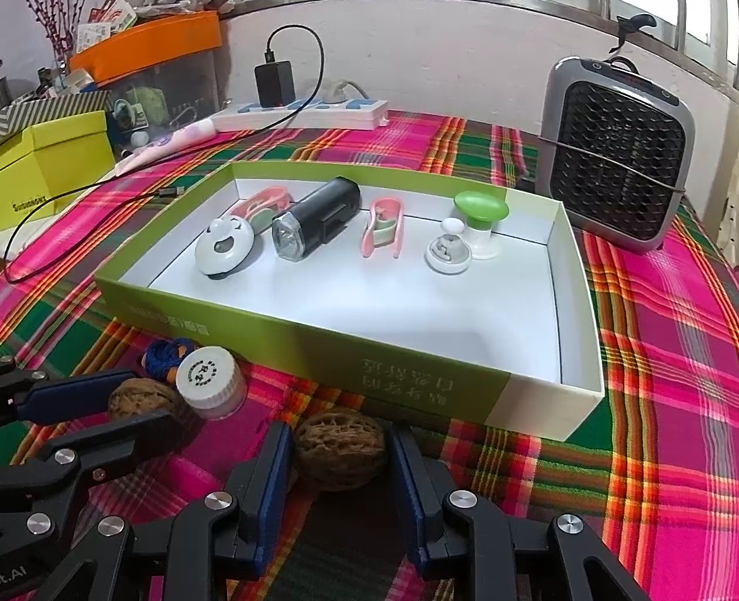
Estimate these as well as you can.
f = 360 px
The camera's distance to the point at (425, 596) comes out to 9 cm.
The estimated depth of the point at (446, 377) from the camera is 12 cm.
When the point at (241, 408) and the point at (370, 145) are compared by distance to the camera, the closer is the point at (241, 408).
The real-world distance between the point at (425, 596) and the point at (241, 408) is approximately 10 cm.
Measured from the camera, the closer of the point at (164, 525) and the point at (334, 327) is the point at (164, 525).
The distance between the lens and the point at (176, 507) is 11 cm.
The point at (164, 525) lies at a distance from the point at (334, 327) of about 12 cm.
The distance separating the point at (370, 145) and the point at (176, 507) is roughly 36 cm.
